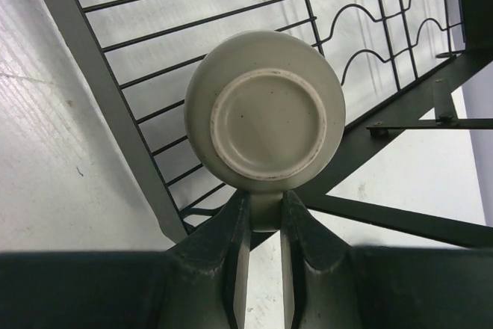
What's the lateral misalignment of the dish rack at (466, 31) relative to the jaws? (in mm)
right 231 millimeters
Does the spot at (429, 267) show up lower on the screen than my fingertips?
yes
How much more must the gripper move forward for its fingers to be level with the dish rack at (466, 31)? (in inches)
10.5 inches
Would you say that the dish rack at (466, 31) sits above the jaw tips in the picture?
yes
